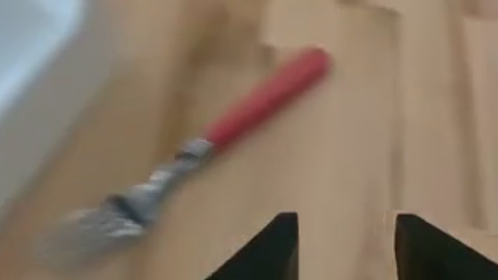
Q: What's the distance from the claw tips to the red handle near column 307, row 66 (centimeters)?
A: ~20.2 cm
